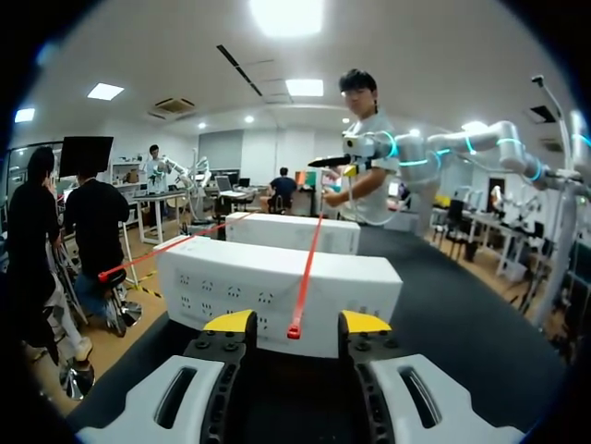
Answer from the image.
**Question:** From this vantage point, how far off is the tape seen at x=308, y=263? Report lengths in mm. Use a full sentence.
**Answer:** The camera sees the tape seen at x=308, y=263 at a depth of 185 millimetres.

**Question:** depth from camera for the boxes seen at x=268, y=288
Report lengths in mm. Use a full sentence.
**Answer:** Looking through the camera, the boxes seen at x=268, y=288 is about 176 millimetres away.

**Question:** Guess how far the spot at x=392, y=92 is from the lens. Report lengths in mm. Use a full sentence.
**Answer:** The spot at x=392, y=92 has a depth from the camera of 2392 millimetres.

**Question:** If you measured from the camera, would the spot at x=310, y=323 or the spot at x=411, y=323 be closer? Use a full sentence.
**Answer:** From the camera's viewpoint, the closer of the spot at x=310, y=323 and the spot at x=411, y=323 is the spot at x=310, y=323.

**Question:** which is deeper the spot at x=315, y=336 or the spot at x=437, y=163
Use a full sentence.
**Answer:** Between the spot at x=315, y=336 and the spot at x=437, y=163, the object deeper in the scene is the spot at x=437, y=163.

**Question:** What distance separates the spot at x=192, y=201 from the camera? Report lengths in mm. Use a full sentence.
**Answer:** From the lens, the spot at x=192, y=201 is about 2624 millimetres away.

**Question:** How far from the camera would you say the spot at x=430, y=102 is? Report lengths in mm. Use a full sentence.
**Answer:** Relative to the camera, the spot at x=430, y=102 sits at a depth of 2329 millimetres.

